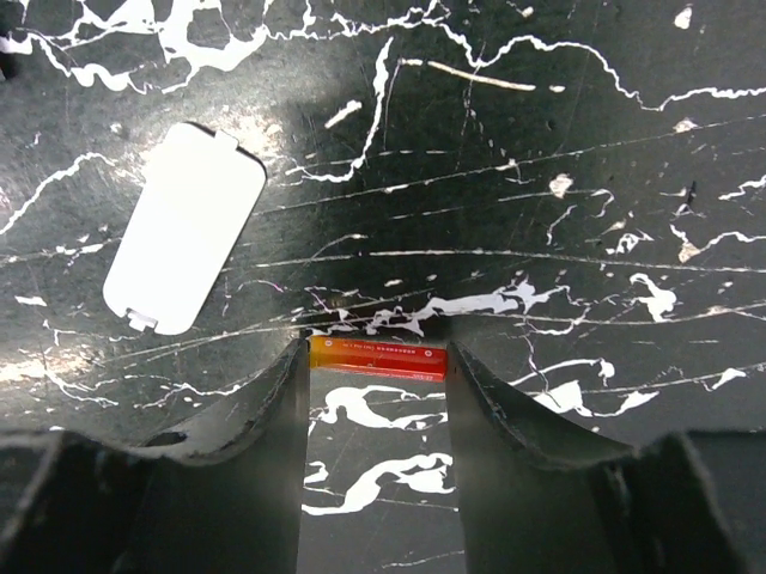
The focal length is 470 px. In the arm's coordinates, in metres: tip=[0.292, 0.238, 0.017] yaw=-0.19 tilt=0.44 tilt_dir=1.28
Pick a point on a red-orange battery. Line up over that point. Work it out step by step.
Red-orange battery: pixel (384, 359)
Spot straight below the gripper: (382, 353)
Gap right in the picture ≈ 0.000 m
Gap up in the picture ≈ 0.000 m
Picture right, in the arm's axes = (cos(yaw), sin(yaw)) = (cos(-0.19), sin(-0.19)) = (0.982, -0.189)
Picture up, in the arm's axes = (-sin(yaw), cos(yaw)) = (0.189, 0.982)
Move = gap right × picture right + gap up × picture up = 0.000 × (0.982, -0.189) + 0.000 × (0.189, 0.982) = (0.000, 0.000) m
Target = tip + move = (0.292, 0.238) + (0.000, 0.000) = (0.292, 0.238) m
Length of the move = √(0.000² + 0.000²) = 0.000 m
Lined up before the move (within 0.02 m)? 0.000 < 0.02, so yes
